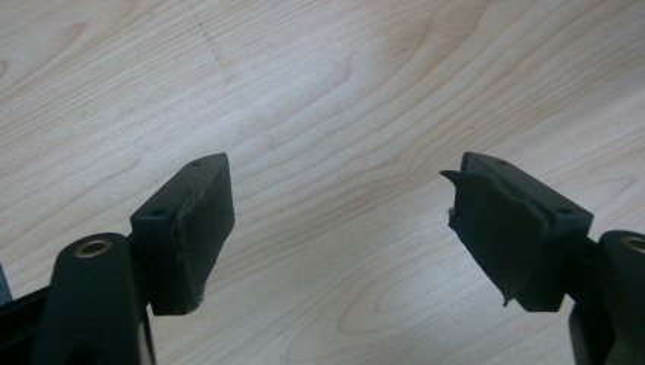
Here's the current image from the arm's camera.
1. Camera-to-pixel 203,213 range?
About 8.5 centimetres
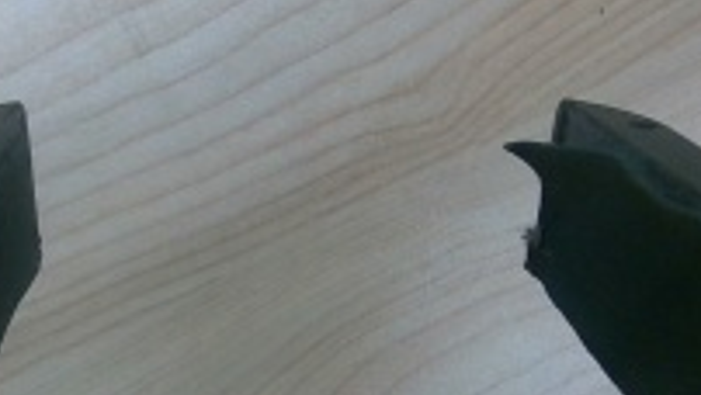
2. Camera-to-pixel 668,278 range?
About 8.9 centimetres
